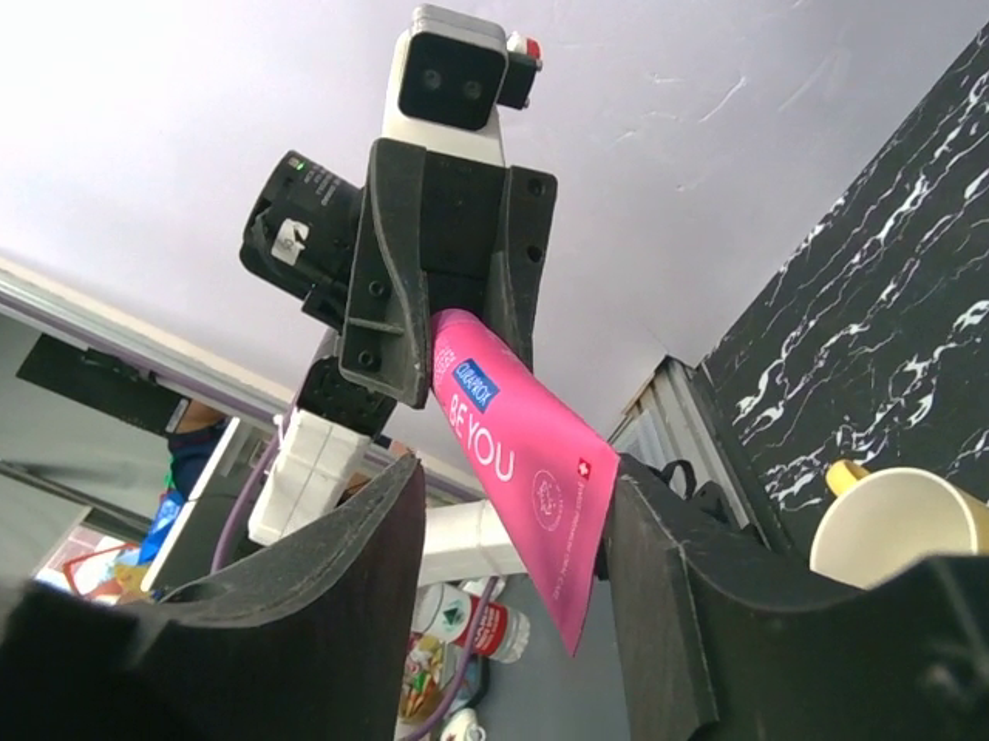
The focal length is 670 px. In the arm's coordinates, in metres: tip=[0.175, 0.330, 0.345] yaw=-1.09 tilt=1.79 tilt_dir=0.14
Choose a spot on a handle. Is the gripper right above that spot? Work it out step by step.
Handle: at (847, 471)
Going straight down, the gripper lands at: (533, 472)
Error right in the image ≈ -0.001 m
Error up in the image ≈ 0.155 m
Image right, in the arm's axes = (cos(yaw), sin(yaw)) = (cos(-1.09), sin(-1.09)) = (0.462, -0.887)
Image up, in the arm's axes = (-sin(yaw), cos(yaw)) = (0.887, 0.462)
Move = error right * image right + error up * image up = -0.001 * (0.462, -0.887) + 0.155 * (0.887, 0.462) = (0.137, 0.072) m
Goal = tip + move = (0.175, 0.330) + (0.137, 0.072) = (0.312, 0.402) m
Length of the move = sqrt(0.137^2 + 0.072^2) = 0.155 m
Lined up (within 0.02 m)? 0.155 >= 0.02, so no
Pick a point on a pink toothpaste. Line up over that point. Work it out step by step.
Pink toothpaste: at (543, 459)
Going straight down, the gripper lands at: (533, 472)
Error right in the image ≈ 0.004 m
Error up in the image ≈ 0.000 m
Image right, in the arm's axes = (cos(yaw), sin(yaw)) = (cos(-1.09), sin(-1.09)) = (0.462, -0.887)
Image up, in the arm's axes = (-sin(yaw), cos(yaw)) = (0.887, 0.462)
Move = error right * image right + error up * image up = 0.004 * (0.462, -0.887) + 0.000 * (0.887, 0.462) = (0.002, -0.004) m
Goal = tip + move = (0.175, 0.330) + (0.002, -0.004) = (0.177, 0.326) m
Length of the move = sqrt(0.002^2 + (-0.004)^2) = 0.004 m
Lined up already (within 0.02 m)? 0.004 < 0.02, so yes
